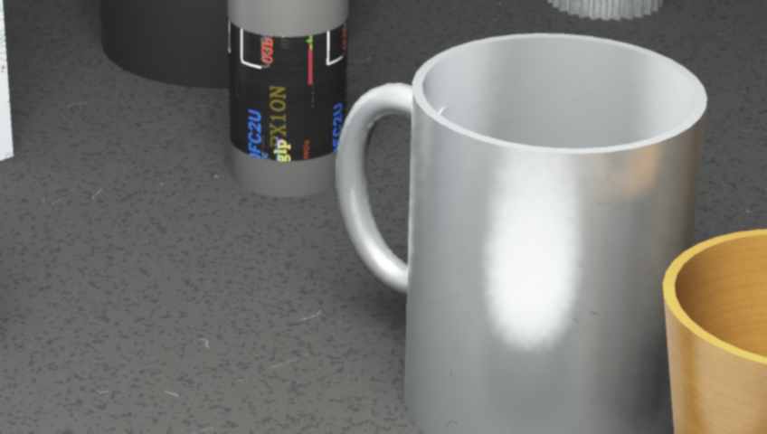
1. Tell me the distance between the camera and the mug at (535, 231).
Approx. 606 mm
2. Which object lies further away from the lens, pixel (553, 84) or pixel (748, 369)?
Pixel (553, 84)
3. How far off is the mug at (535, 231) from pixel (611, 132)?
Approx. 82 mm
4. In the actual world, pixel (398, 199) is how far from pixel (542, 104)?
Approx. 136 mm
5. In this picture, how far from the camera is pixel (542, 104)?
Approx. 679 mm
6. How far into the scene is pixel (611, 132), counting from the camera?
Approx. 677 mm
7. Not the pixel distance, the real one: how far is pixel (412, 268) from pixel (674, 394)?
Approx. 101 mm
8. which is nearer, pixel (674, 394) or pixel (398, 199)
Pixel (674, 394)
